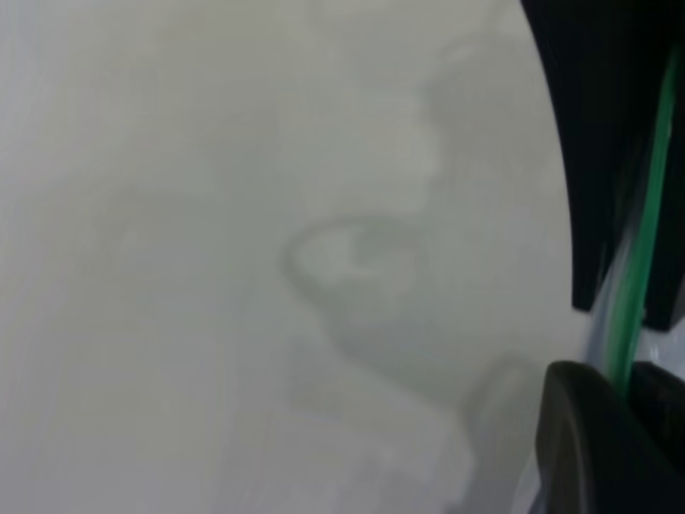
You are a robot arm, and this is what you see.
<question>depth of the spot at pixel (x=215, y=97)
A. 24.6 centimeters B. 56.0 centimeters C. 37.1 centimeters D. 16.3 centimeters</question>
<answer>C. 37.1 centimeters</answer>
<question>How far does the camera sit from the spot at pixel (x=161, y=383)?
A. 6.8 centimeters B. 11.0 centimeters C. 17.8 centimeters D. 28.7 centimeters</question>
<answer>D. 28.7 centimeters</answer>
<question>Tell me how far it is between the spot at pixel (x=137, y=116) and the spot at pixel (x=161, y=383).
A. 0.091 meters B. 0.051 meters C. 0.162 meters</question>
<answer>C. 0.162 meters</answer>
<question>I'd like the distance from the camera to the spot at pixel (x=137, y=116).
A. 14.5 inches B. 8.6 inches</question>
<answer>A. 14.5 inches</answer>
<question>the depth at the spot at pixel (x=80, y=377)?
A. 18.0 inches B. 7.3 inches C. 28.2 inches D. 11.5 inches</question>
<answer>D. 11.5 inches</answer>
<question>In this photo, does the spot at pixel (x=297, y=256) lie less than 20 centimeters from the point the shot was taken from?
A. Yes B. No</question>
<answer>B. No</answer>
